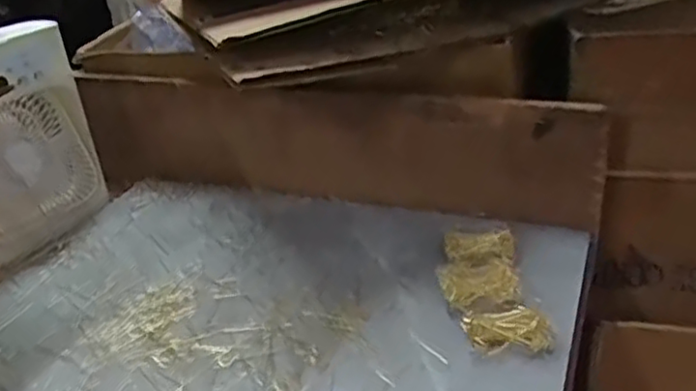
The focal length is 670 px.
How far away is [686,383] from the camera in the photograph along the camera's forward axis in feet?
2.377

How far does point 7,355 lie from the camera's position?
645 millimetres

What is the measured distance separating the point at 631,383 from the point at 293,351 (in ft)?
1.295

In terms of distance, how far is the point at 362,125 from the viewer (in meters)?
0.814

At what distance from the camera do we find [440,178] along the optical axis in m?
0.827

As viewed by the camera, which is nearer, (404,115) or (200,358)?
(200,358)

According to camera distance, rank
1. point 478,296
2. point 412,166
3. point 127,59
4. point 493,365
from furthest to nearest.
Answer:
point 127,59 > point 412,166 > point 478,296 > point 493,365

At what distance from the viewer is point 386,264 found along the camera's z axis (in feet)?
2.391

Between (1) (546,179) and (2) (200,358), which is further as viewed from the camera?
(1) (546,179)

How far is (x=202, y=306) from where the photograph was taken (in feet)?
2.260

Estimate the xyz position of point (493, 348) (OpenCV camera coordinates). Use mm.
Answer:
(124, 131, 575)

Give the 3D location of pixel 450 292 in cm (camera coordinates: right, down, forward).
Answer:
(9.9, 9.4, 64.9)

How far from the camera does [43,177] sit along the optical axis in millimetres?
902

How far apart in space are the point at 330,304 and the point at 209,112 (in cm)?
36.8

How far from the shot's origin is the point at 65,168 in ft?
2.986

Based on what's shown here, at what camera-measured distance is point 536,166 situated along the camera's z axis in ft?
2.473

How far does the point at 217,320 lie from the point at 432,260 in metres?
0.231

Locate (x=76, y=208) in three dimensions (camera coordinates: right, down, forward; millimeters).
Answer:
(-352, 17, 873)

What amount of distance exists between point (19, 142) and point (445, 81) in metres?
0.550

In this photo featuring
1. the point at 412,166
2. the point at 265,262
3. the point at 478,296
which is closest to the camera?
the point at 478,296

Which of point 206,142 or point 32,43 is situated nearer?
point 32,43

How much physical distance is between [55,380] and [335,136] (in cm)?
42.5

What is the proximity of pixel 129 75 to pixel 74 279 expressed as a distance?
318 millimetres
